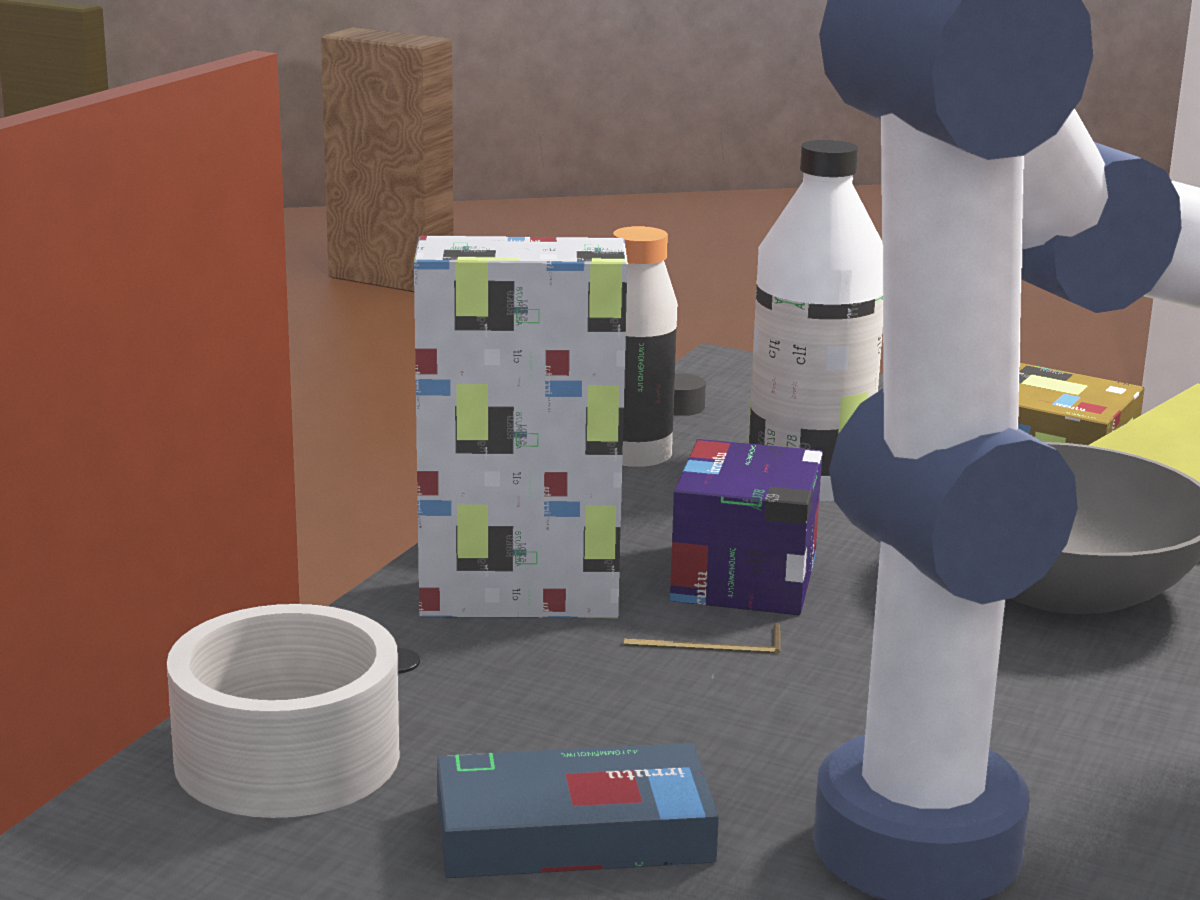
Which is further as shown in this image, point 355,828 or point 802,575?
point 802,575

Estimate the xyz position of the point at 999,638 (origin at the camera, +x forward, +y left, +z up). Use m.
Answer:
(0.723, -0.145, -0.069)

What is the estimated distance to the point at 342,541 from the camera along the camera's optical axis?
250.4 centimetres

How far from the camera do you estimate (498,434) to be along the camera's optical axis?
91.5 cm

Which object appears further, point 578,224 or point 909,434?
point 578,224

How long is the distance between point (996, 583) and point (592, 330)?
0.880 ft

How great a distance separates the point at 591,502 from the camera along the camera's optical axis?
0.929 meters

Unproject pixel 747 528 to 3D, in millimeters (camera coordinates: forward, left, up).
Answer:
(947, -70, -37)

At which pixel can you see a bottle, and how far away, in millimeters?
[648,349], 1105 millimeters

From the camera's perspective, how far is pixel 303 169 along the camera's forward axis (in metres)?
3.963

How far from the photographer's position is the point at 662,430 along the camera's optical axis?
3.704ft

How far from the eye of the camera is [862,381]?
3.517 feet

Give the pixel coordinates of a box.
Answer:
(745, 526)

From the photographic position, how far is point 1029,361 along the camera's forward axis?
3201 millimetres

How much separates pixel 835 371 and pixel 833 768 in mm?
345

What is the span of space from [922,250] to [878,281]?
40.5 cm

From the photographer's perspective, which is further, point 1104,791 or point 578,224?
point 578,224

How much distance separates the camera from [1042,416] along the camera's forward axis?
1.156 m

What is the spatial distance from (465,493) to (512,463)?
0.088 feet
